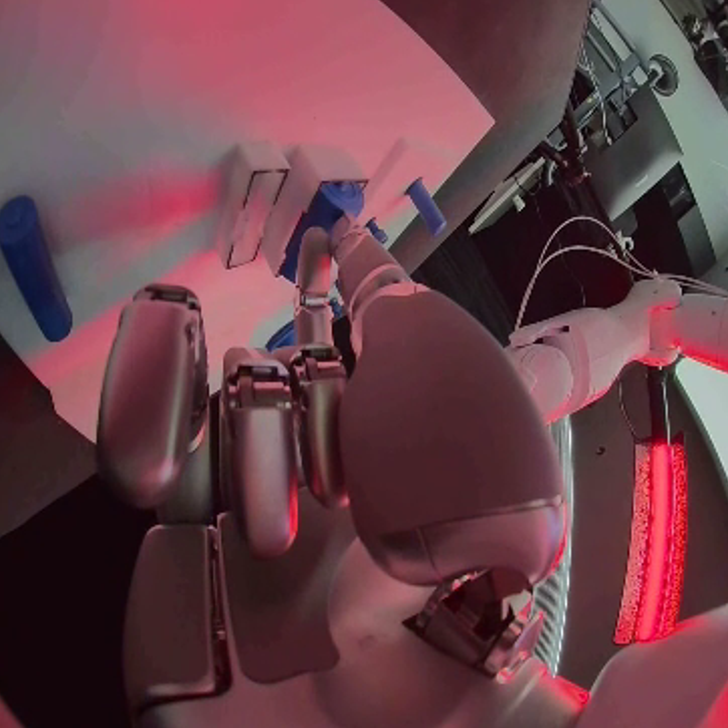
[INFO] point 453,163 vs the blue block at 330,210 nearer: The blue block at 330,210.
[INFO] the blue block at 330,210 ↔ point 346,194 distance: 1.2 centimeters.
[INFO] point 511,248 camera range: 210.9 centimeters.
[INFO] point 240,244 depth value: 11.6 centimeters.
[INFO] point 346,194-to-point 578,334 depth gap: 17.1 centimeters.
